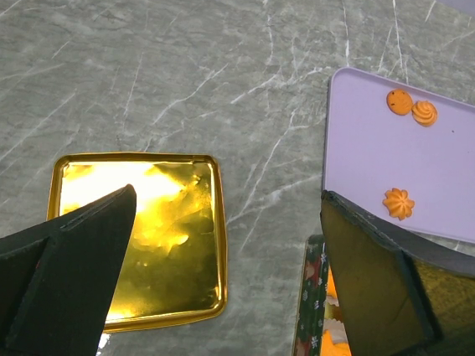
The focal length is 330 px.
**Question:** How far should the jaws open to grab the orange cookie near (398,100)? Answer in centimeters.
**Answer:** Approximately 4.0 cm.

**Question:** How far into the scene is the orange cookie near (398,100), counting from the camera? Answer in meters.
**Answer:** Around 0.490 m.

